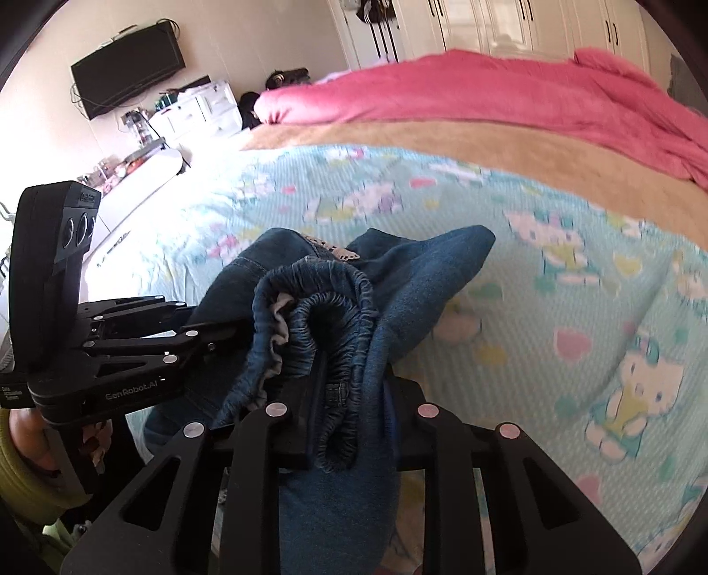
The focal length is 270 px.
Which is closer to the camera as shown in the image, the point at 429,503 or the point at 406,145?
the point at 429,503

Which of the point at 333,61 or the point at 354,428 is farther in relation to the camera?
the point at 333,61

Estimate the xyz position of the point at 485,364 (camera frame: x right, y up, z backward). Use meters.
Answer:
(0.091, -0.050, -0.164)

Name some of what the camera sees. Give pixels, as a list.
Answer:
- TV (128, 71)

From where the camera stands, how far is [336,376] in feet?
0.364

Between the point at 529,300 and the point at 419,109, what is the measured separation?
1.856ft

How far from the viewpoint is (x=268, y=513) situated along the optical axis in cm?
3.9

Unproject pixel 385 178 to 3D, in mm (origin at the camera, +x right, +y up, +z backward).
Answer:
(48, 160, -361)

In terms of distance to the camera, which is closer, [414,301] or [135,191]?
[414,301]

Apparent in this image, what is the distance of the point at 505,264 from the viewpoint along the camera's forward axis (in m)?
0.218

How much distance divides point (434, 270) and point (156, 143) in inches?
72.13

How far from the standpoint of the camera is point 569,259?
20.1 cm

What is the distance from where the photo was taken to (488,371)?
0.160 metres

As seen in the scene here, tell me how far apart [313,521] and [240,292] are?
0.454 ft

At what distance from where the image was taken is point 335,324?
124mm

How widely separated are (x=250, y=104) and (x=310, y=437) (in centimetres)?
224.9

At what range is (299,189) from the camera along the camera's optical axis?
1.335 feet

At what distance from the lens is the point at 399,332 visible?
0.113 metres
